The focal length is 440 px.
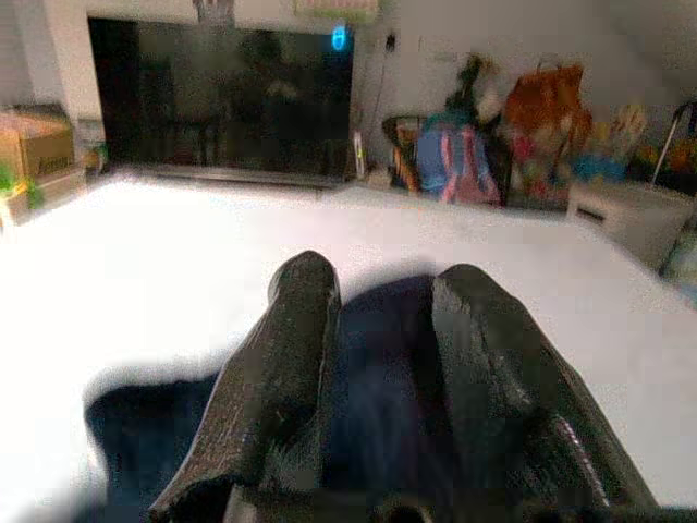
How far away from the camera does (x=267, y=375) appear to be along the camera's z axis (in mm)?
61

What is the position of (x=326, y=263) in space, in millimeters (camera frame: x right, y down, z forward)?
(-4, 1, 91)

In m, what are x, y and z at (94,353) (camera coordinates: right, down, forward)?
(-0.171, 0.066, 0.299)

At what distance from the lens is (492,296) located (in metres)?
0.08

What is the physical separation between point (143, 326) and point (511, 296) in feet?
1.02

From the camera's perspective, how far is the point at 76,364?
287 millimetres

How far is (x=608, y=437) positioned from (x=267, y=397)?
0.151 ft

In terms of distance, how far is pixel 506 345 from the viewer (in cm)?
6.7

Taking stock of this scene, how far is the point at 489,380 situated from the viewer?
0.217 ft

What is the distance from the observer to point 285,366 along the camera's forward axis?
0.06 metres

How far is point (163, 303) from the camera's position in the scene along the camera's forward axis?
0.36 metres

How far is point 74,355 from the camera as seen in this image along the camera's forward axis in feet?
0.97

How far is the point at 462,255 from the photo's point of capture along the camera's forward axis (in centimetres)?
51.5

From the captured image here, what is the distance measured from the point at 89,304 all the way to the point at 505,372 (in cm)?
37.2

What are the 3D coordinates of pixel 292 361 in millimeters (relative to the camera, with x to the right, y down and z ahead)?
(-8, 15, 63)
